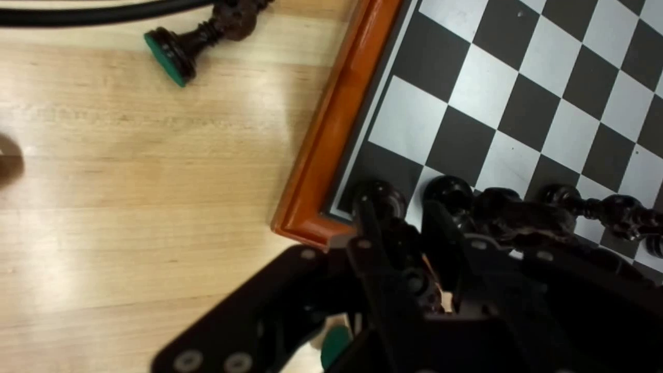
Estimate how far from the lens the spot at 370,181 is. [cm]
~21 cm
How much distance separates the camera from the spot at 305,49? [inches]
~8 in
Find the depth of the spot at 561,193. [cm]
~25 cm
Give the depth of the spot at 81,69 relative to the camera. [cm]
~18 cm
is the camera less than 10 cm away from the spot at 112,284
no
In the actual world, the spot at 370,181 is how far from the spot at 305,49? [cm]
~8 cm
